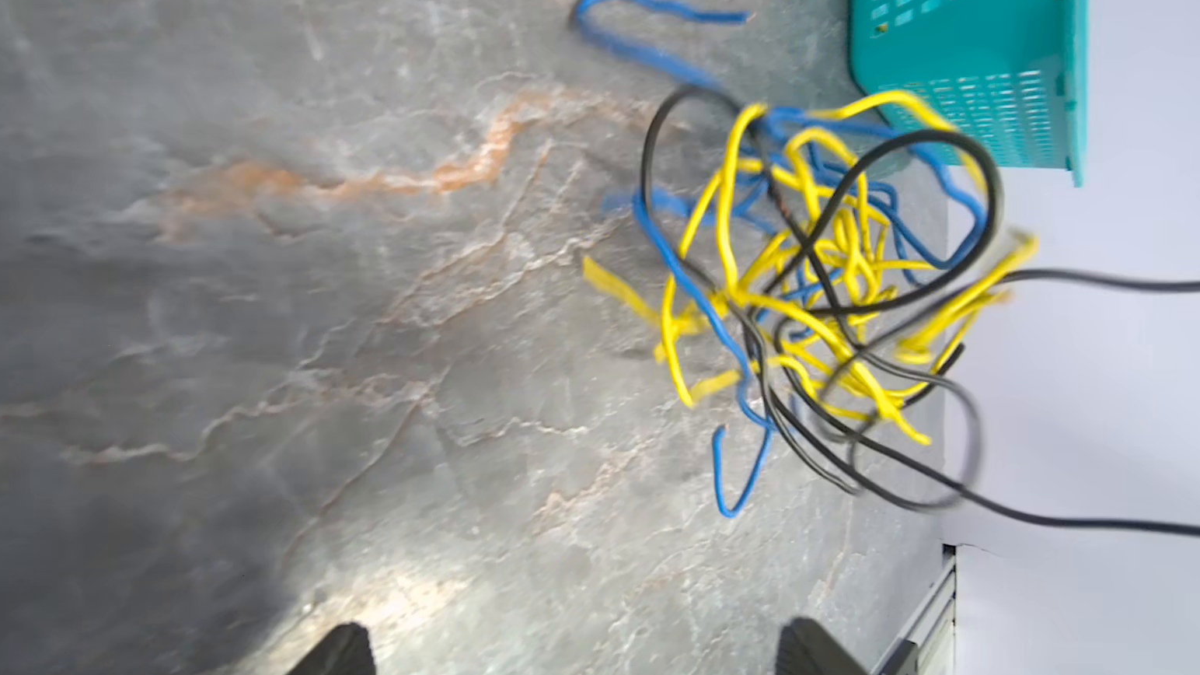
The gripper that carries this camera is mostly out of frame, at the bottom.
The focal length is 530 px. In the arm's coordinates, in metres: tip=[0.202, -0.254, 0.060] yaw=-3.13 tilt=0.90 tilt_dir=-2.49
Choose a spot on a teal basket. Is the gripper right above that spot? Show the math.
Teal basket: at (972, 40)
Where the gripper would land: (420, 585)
Error right in the picture ≈ 0.275 m
Error up in the picture ≈ 0.210 m
Picture right, in the arm's axes = (cos(yaw), sin(yaw)) = (cos(-3.13), sin(-3.13)) = (-1.000, -0.012)
Picture up, in the arm's axes = (-sin(yaw), cos(yaw)) = (0.012, -1.000)
Move = error right × picture right + error up × picture up = 0.275 × (-1.000, -0.012) + 0.210 × (0.012, -1.000) = (-0.272, -0.213) m
Goal = tip + move = (0.202, -0.254) + (-0.272, -0.213) = (-0.070, -0.467) m
Distance to move = √((-0.272)² + (-0.213)²) = 0.345 m
Lined up (within 0.02 m)? 0.345 ≥ 0.02, so no
